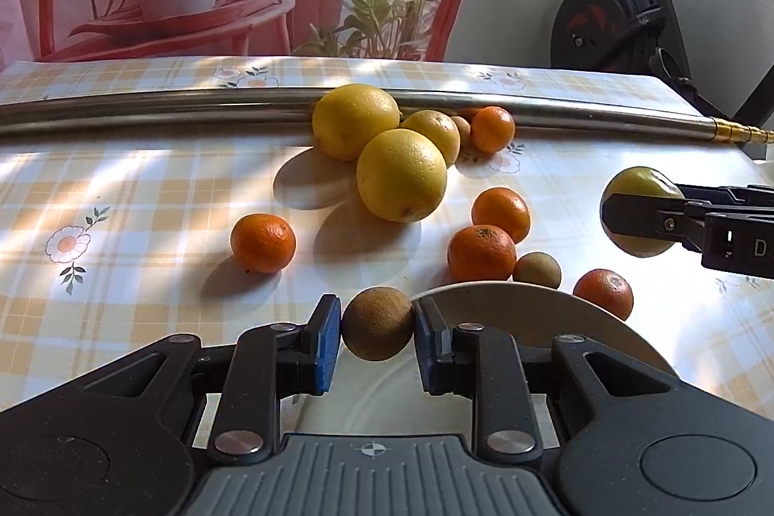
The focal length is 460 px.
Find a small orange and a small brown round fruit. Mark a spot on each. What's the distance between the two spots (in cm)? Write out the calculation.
Small orange: pixel (264, 243), depth ≈ 22.6 cm
Small brown round fruit: pixel (377, 321), depth ≈ 12.7 cm
Gap across the image ≈ 5.7 cm
Depth gap = 22.6 − 12.7 = 9.9 cm
Straight-line distance = √(gap across the image² + depth gap²) = √(5.7² + 9.9²) = 11.4 cm
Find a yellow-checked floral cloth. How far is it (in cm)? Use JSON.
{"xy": [44, 259], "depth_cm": 22.0}
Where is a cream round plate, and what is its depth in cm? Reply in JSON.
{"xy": [374, 396], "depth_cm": 18.5}
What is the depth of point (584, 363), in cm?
8.2
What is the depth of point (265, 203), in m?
0.284
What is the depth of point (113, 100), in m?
0.309
